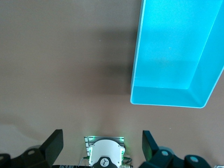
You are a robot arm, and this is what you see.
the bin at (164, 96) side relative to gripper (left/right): right
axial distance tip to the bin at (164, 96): 0.30 meters
